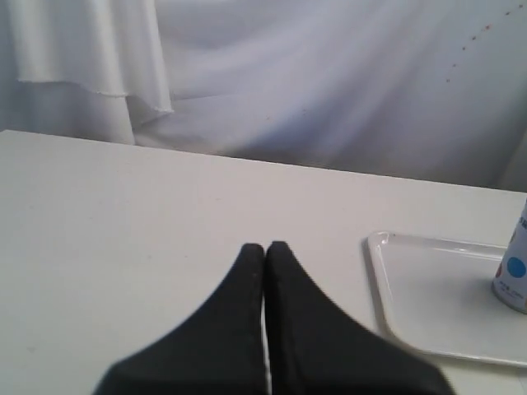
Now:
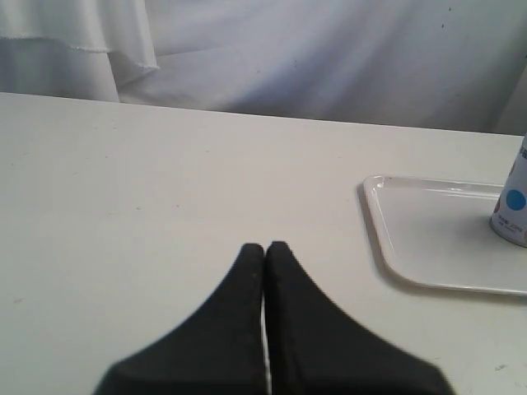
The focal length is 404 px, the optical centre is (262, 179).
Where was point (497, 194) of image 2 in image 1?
[500, 256]
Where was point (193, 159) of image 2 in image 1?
[202, 207]
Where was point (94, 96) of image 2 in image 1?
[110, 138]
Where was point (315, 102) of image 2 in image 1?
[323, 149]
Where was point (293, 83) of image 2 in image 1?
[302, 130]
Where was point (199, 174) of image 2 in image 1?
[207, 223]
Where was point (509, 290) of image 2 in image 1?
[508, 360]
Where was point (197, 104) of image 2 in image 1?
[208, 146]
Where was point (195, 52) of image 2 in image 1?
[209, 98]
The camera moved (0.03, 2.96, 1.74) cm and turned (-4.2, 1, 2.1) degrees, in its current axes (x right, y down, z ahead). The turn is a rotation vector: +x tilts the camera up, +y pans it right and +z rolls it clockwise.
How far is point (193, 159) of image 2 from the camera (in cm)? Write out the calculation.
In image 1: (202, 207)
Lens distortion: small
Without the rotation = (202, 207) rotated by (4.2, -1, -2.1) degrees = (195, 180)
Parallax in y = 180 - 159 = 21 px
Pixels from centre = 180 - 179 = 1 px
Depth = (focal length * move down - pixels from centre * move ahead) / parallax = (404 * 2.96 - 1 * 1.74) / 21 = (1195.84 - 1.74) / 21 = 1194.1 / 21 = 56.9 cm
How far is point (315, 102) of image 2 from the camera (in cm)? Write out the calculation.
In image 1: (323, 149)
Lens distortion: small
Without the rotation = (323, 149) rotated by (4.2, -1, -2.1) degrees = (315, 117)
Parallax in y = 117 - 102 = 15 px
Pixels from centre = 117 - 179 = -62 px
Depth = (focal length * move down - pixels from centre * move ahead) / parallax = (404 * 2.96 - (-62) * 1.74) / 15 = (1195.84 - (-107.88)) / 15 = 1303.72 / 15 = 86.9 cm
